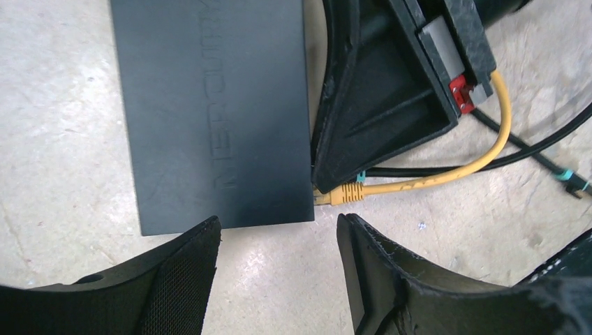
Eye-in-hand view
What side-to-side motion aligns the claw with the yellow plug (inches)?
1.5 inches right.
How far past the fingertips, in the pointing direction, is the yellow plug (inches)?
It's 1.3 inches.
